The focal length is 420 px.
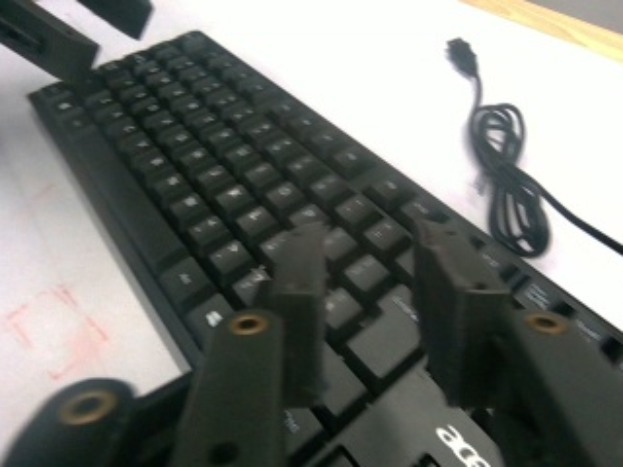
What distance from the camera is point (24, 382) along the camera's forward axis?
16.9 centimetres

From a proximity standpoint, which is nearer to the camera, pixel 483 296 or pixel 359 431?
pixel 483 296

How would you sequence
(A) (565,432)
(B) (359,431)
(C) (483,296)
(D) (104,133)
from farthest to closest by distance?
(D) (104,133)
(B) (359,431)
(C) (483,296)
(A) (565,432)

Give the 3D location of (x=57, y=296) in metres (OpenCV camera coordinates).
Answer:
(-0.113, 0.028, 0.194)

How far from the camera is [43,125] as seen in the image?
0.855 ft

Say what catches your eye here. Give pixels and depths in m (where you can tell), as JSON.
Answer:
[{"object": "keys", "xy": [213, 166], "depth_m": 0.217}, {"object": "coiled cable", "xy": [505, 183]}]

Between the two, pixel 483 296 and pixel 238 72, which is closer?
pixel 483 296

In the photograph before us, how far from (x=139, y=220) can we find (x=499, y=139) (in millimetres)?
207

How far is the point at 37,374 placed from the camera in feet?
0.560

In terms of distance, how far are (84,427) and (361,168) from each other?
0.569ft

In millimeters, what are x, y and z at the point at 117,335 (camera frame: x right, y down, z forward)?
(-80, 43, 180)

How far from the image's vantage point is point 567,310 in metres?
0.151

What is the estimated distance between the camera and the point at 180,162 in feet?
0.725

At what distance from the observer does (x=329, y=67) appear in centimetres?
31.4

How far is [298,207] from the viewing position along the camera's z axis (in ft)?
0.640

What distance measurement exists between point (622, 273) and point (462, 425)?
117 mm

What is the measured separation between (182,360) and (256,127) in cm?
12.8

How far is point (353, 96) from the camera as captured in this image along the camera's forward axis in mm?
288
